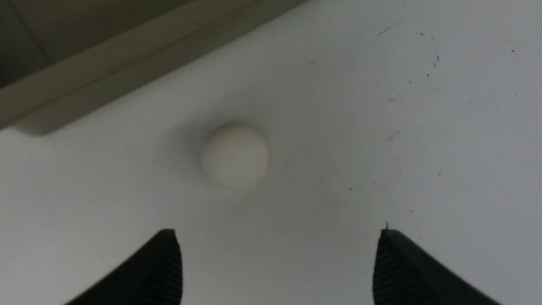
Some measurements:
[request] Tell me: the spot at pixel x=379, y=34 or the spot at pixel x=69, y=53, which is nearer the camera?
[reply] The spot at pixel x=69, y=53.
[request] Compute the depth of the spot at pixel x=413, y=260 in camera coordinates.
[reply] ~9.5 cm.
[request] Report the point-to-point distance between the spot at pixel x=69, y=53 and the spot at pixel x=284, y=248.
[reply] ~18.4 cm.
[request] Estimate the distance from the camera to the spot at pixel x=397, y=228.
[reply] ~28.2 cm.
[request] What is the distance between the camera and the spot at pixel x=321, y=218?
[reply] ~27.2 cm.
